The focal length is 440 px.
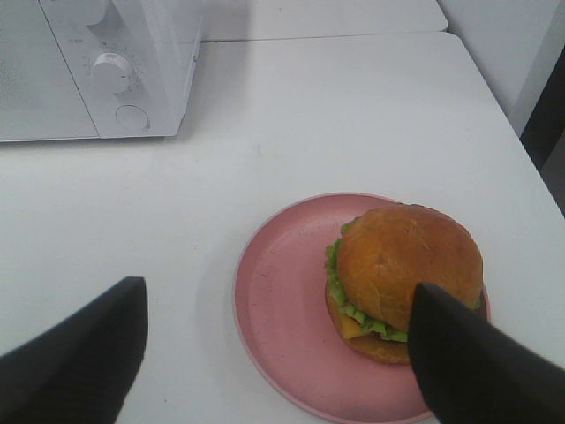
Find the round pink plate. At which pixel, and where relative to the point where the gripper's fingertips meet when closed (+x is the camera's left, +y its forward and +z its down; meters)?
(282, 301), offset (0.000, 0.254, 0.059)

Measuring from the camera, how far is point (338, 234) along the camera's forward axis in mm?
418

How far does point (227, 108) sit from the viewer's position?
0.580 m

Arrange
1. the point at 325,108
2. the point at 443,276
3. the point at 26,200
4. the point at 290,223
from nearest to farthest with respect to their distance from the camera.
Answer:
1. the point at 443,276
2. the point at 290,223
3. the point at 26,200
4. the point at 325,108

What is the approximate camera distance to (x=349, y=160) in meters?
0.501

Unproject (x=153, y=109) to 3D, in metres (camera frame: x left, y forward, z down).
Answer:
(0.146, 0.498, -0.097)

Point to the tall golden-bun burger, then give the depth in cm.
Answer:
(405, 278), 28.7 cm

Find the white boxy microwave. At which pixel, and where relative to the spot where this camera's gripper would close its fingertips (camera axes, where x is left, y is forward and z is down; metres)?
[98,71], offset (0.184, 0.323, -0.154)

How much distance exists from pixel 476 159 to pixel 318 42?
0.314 meters

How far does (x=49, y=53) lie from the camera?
445 mm

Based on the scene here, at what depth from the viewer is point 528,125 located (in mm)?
554

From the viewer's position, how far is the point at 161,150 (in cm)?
53.0

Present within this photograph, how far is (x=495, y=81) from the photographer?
595 mm

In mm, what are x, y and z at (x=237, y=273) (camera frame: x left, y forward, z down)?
(39, 374, 66)

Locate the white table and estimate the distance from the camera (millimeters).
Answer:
(353, 116), 555 millimeters

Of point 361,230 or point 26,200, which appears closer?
point 361,230

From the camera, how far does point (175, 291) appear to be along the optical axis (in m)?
0.395

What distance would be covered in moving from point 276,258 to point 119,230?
0.167 meters

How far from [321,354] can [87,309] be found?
0.916 feet

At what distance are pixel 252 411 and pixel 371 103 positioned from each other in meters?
0.394

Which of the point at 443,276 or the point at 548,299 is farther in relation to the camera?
the point at 548,299
